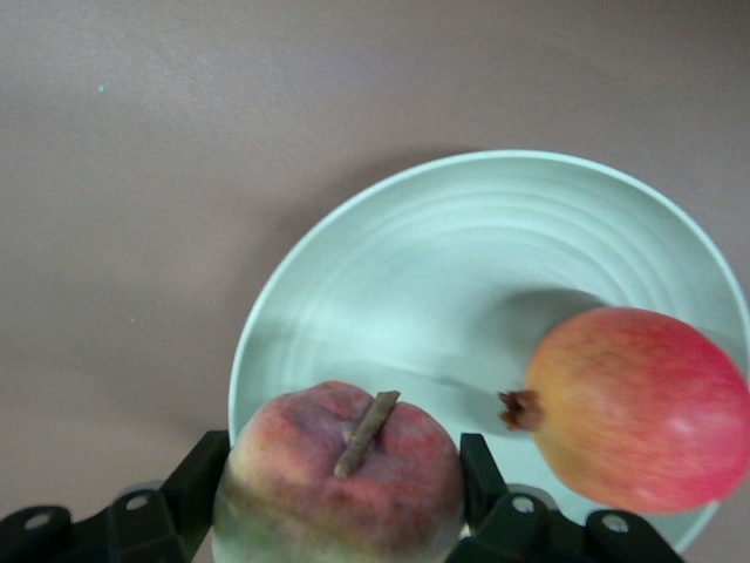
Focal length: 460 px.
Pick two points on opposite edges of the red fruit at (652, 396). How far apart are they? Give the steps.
Physical size ≈ 7.2 cm
Opposite edges: (575, 492), (702, 335)
Size in pixels = √((702 - 575)² + (492 - 335)²) = 202 px
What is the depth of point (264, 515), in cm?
11.8
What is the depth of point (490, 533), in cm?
9.7
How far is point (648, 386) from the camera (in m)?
0.15
